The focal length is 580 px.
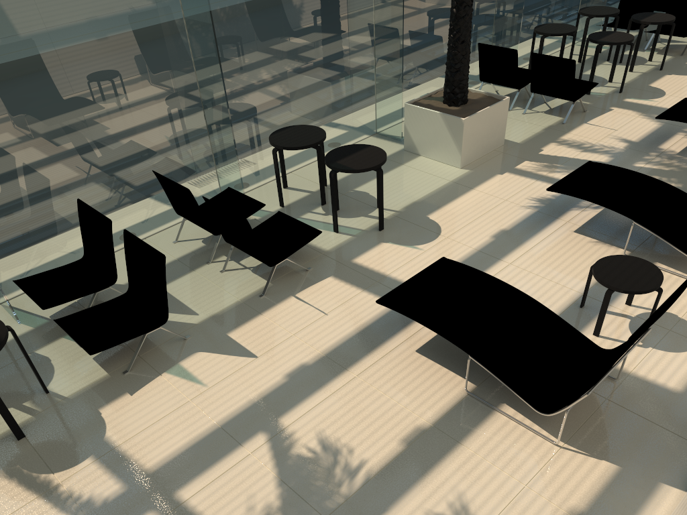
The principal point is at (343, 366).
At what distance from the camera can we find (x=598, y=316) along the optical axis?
5.02 m

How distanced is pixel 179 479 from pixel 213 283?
8.25 feet

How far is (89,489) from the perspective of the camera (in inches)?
167

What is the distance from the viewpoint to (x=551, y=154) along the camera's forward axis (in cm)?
793

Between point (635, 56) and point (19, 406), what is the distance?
10.9 m

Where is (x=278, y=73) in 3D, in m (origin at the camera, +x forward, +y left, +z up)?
(7.13, 0.79, 3.57)

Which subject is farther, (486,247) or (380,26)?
(380,26)

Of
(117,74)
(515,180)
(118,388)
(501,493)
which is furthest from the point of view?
(515,180)

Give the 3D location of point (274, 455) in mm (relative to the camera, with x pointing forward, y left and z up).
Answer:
(4365, 513, -667)

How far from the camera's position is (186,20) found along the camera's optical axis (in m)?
6.02

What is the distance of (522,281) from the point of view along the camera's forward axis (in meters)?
5.81

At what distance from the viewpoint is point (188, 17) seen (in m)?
5.96

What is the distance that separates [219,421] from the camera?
4.65m

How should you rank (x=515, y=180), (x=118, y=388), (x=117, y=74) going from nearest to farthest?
(x=118, y=388) < (x=117, y=74) < (x=515, y=180)

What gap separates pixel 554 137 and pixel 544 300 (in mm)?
3963

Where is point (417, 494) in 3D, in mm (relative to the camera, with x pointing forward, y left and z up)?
(4040, -512, -886)

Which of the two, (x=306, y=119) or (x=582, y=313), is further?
(x=306, y=119)

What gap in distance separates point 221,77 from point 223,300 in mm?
2359

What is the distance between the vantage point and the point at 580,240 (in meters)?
6.31

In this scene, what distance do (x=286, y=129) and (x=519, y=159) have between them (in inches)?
125

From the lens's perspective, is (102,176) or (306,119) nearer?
(102,176)

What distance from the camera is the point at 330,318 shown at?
18.2 feet

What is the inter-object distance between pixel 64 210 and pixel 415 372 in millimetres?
4043
